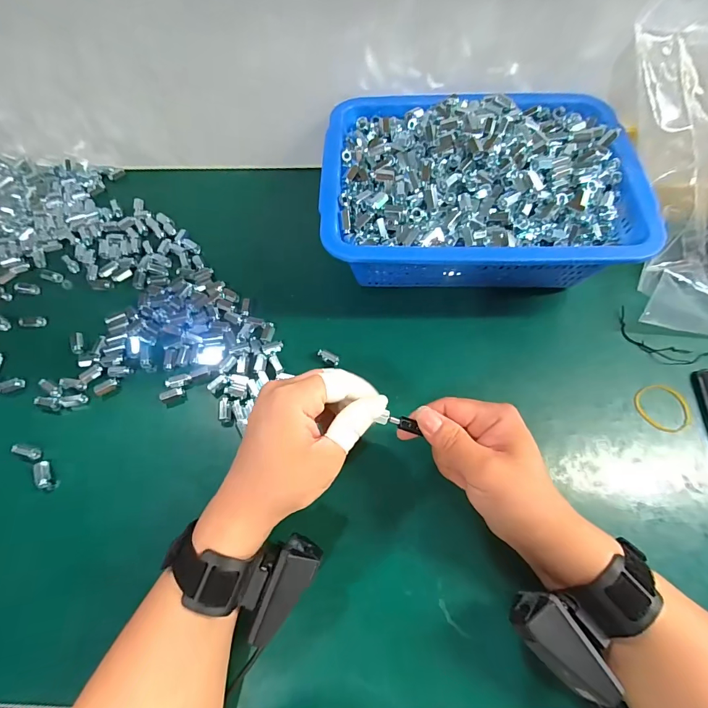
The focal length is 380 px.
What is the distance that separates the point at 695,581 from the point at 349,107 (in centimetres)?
54.5

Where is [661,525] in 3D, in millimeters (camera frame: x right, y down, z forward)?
(257, 144, 320)

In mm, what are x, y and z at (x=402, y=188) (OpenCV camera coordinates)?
(46, -157, 364)

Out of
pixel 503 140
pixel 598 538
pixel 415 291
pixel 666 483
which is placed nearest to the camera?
pixel 598 538

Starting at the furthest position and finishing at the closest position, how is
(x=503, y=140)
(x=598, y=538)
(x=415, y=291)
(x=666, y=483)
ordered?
(x=415, y=291), (x=503, y=140), (x=666, y=483), (x=598, y=538)

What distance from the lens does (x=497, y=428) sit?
0.276 meters

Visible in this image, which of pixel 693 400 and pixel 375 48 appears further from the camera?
pixel 375 48

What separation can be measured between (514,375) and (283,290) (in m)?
0.265

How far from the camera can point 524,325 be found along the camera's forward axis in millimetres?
405

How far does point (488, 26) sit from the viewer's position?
38.0 centimetres

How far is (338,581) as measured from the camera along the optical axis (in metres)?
0.305

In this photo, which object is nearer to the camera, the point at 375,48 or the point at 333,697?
the point at 333,697

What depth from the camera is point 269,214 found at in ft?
1.606

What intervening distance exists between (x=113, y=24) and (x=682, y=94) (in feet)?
1.822

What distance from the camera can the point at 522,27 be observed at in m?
0.378

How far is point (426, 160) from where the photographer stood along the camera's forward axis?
371mm

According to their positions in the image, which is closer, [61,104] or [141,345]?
[141,345]

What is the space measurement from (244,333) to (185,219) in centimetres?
19.5

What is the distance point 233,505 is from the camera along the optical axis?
0.826ft

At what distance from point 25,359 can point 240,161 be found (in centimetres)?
35.4

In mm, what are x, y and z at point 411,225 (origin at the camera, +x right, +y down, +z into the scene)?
(53, -118, 350)

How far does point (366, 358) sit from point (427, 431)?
0.135 metres

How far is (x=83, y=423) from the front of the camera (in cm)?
37.5
